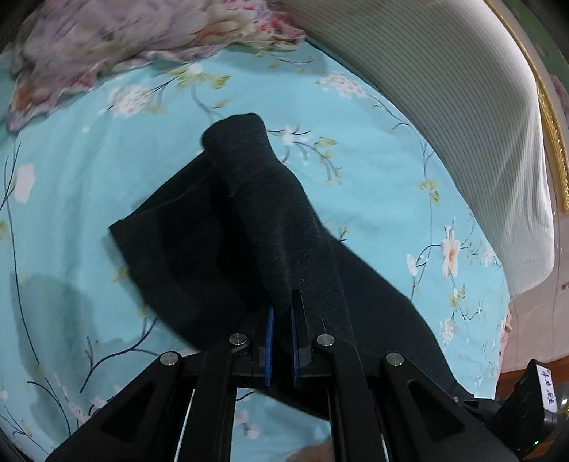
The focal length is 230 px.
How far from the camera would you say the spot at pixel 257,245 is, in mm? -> 119 millimetres
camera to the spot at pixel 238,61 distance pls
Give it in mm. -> 237 millimetres
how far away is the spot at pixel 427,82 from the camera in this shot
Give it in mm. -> 275 millimetres
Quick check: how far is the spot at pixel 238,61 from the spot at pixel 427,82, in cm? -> 32.2 centimetres
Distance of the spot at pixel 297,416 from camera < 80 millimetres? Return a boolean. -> false
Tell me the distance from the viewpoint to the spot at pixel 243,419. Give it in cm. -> 12.6 centimetres
